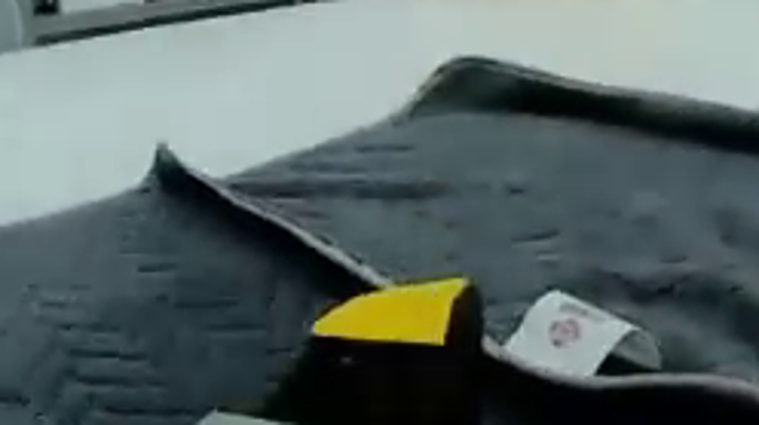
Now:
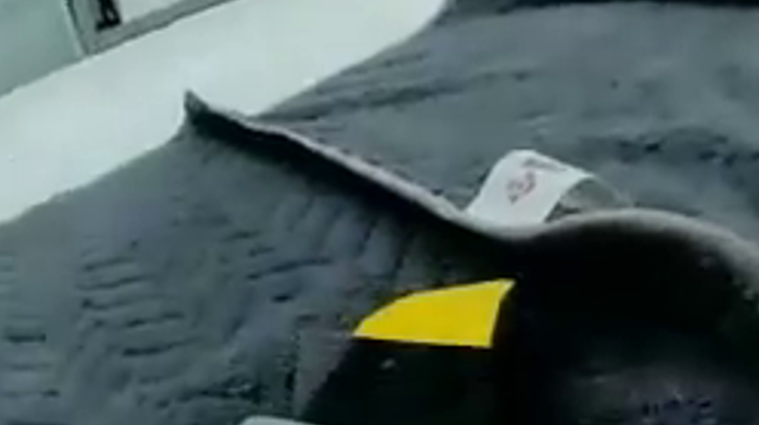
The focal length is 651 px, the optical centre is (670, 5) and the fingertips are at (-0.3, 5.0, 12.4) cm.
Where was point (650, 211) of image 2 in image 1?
[708, 375]
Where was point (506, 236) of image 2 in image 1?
[561, 381]
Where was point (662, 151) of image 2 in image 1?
[673, 295]
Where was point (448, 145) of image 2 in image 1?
[449, 257]
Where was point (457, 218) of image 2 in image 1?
[498, 351]
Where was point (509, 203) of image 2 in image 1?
[554, 347]
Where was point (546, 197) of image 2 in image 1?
[594, 346]
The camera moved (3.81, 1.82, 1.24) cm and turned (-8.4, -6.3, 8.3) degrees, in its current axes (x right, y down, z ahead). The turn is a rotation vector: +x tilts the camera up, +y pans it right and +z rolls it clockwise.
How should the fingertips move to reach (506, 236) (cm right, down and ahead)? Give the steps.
In image 1: (561, 381)
Lens distortion: large, but it has little effect on this depth
Without the rotation = (561, 381) rotated by (8.4, 6.3, -8.3) degrees = (683, 266)
Parallax in x = 683 - 506 = 177 px
Pixels from centre = 683 - 670 = 13 px
Depth = (focal length · move right - pixels from centre · move ahead) / parallax = (651 · 3.81 - 13 · 1.24) / 177 = (2480.31 - 16.12) / 177 = 2464.19 / 177 = 13.9 cm
Right of the camera ≈ -3.7 cm
Down from the camera ≈ 5.3 cm
Offset = (right, down, depth) - fingertips = (-3.7, 5.3, 13.9) - (-0.3, 5.0, 12.4) = (-3.4, 0.3, 1.5) cm
Between the fingers? maybe
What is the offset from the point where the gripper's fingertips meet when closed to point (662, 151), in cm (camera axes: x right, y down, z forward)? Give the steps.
In image 1: (673, 295)
Lens distortion: large, but it has little effect on this depth
Without the rotation = (673, 295) rotated by (8.4, 6.3, -8.3) degrees = (776, 181)
Parallax in x = 776 - 662 = 114 px
Pixels from centre = 776 - 670 = 106 px
Depth = (focal length · move right - pixels from centre · move ahead) / parallax = (651 · 3.81 - 106 · 1.24) / 114 = (2480.31 - 131.44) / 114 = 2348.87 / 114 = 20.6 cm
Right of the camera = (x - centre x) · depth / focal length = (662 - 670) · 20.6 / 651 = -0.3 cm
Down from the camera = (y - centre y) · depth / focal length = (151 - 5) · 20.6 / 651 = 4.6 cm
Offset = (right, down, depth) - fingertips = (-0.3, 4.6, 20.6) - (-0.3, 5.0, 12.4) = (0.0, -0.4, 8.2) cm
Between the fingers? no
